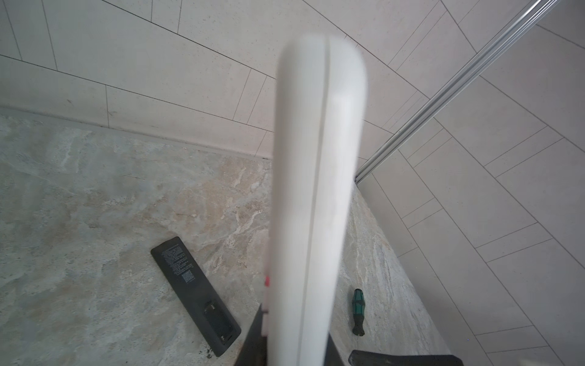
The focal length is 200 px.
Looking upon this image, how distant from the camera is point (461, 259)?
578mm

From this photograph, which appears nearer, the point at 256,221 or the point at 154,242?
the point at 154,242

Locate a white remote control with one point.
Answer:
(316,189)

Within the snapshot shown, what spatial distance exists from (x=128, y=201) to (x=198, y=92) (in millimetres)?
243

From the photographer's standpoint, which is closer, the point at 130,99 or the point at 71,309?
the point at 71,309

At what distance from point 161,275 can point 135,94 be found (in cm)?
32.4

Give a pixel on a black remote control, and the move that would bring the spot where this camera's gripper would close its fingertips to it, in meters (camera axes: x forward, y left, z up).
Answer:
(195, 295), offset (0.209, 0.127, -0.087)

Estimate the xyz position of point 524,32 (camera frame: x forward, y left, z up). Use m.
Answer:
(0.499, -0.586, 0.368)

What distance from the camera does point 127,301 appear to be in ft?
0.895

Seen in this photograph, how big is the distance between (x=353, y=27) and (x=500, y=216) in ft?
1.839

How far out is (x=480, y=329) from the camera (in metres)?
0.538

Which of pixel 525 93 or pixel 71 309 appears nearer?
pixel 71 309

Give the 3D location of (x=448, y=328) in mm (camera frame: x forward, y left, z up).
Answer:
(591, -483, -361)

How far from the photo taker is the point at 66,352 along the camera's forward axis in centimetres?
22.3

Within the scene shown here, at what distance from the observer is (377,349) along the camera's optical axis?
42.6 centimetres

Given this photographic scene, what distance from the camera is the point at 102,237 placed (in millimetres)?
299

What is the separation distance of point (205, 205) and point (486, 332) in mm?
760

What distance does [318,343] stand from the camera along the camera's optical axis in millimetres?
55

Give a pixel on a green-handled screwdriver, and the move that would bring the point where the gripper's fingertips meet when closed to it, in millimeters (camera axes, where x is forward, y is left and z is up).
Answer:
(358, 311), offset (338, -162, -180)

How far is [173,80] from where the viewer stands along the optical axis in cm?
39.9
